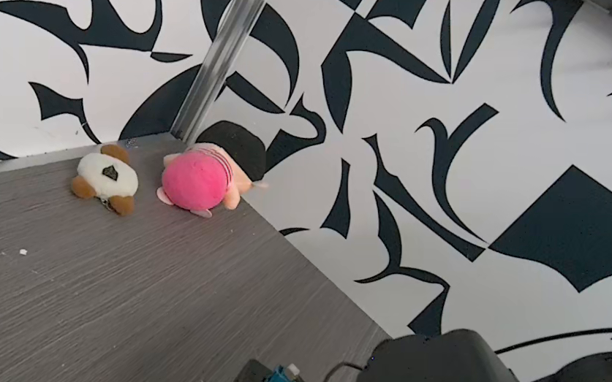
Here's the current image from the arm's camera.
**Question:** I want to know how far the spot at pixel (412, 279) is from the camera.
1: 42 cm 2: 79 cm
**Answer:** 2

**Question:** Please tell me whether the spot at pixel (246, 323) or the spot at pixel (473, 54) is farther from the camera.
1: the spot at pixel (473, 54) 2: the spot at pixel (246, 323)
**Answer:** 1

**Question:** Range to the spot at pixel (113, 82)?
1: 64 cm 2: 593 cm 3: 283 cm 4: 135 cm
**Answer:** 1

